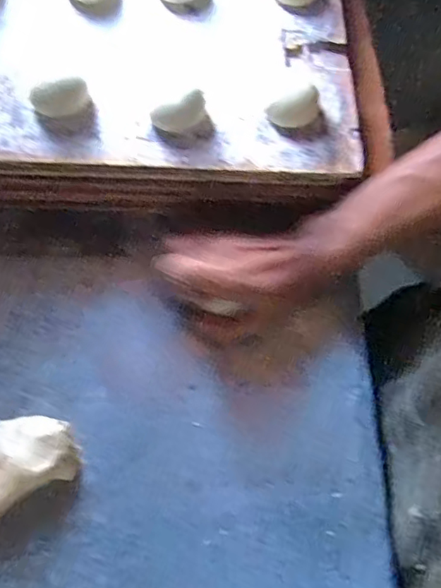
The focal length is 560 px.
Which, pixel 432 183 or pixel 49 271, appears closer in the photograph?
pixel 432 183

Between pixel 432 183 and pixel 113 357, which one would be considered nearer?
pixel 432 183

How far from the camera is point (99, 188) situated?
451 mm

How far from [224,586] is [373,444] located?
0.151 metres

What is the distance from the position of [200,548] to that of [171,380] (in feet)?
0.385

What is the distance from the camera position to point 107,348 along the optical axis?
45.4 cm

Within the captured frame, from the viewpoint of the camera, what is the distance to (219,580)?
0.424 m

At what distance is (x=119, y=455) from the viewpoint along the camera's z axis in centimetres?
43.2

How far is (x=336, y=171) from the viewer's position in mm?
440

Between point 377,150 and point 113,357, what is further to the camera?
point 377,150

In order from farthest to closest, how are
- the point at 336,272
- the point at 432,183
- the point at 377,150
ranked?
the point at 377,150 → the point at 336,272 → the point at 432,183

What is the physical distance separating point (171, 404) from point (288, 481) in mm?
102

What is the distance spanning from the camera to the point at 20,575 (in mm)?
403

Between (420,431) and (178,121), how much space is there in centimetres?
28.9

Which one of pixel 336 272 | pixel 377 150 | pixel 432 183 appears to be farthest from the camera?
pixel 377 150

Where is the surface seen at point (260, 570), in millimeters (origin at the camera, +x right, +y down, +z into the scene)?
(25, 189, 430)

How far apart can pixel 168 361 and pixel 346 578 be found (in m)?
0.193

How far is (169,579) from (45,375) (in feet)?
0.550

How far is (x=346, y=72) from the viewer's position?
468 millimetres

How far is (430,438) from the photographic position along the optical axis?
1.411 feet

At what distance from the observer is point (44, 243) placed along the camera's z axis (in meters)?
0.471

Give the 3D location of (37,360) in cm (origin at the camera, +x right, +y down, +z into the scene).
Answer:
(-14.6, 5.1, 44.3)

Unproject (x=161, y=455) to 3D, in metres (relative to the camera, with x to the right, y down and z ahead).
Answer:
(-0.047, 0.118, 0.439)
